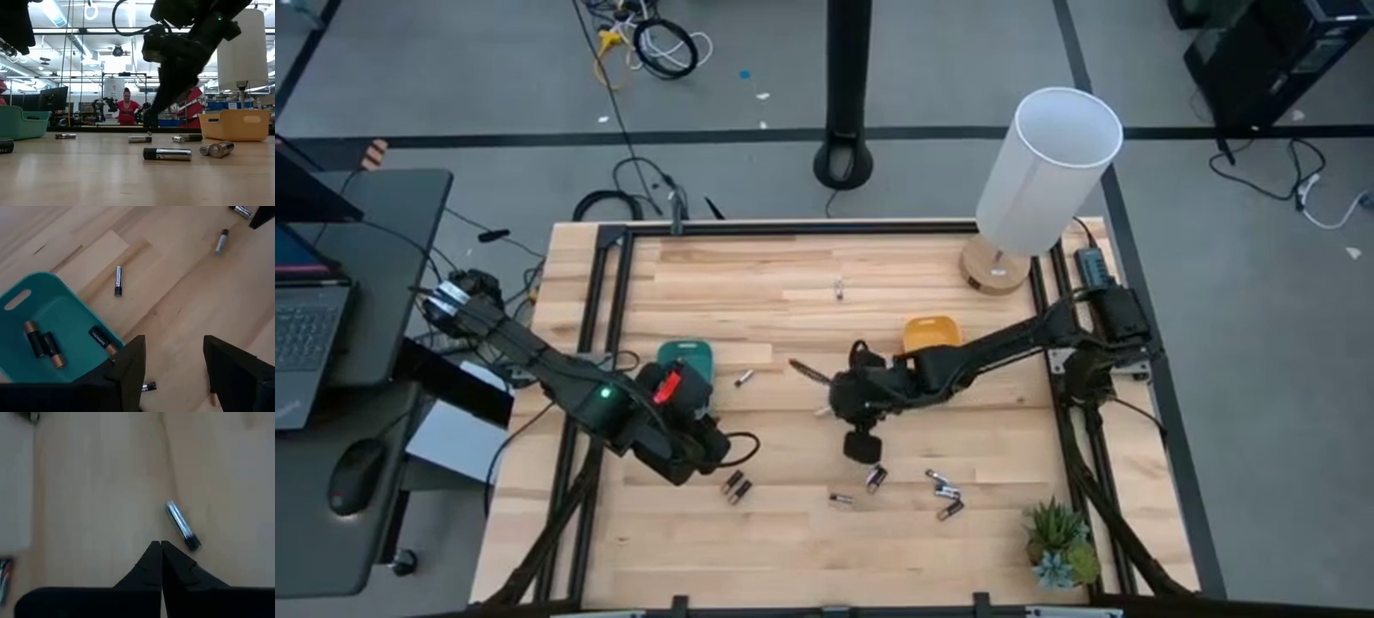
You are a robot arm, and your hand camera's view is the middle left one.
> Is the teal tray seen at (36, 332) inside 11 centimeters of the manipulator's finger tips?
no
